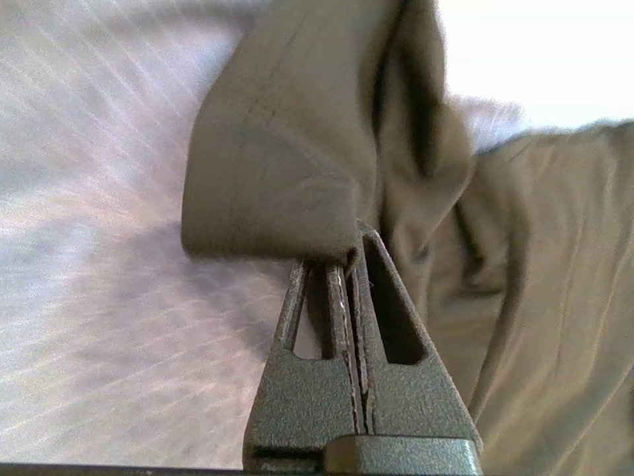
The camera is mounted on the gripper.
Q: What's the spatial distance between the point at (x=90, y=203) and the point at (x=581, y=357)? In millimetres, please.
A: 300 millimetres
Q: Camera-to-point at (x=581, y=357) range? In millimetres, please.
A: 282 millimetres
Q: Tell me the distance between the camera and the point at (x=90, y=203). In millimetres, please.
A: 154 millimetres
Q: Report the depth value at the point at (x=115, y=387). In millimetres, please.
A: 155 millimetres
Q: Depth estimate for the point at (x=510, y=399), please. In millimetres, please.
A: 247 millimetres
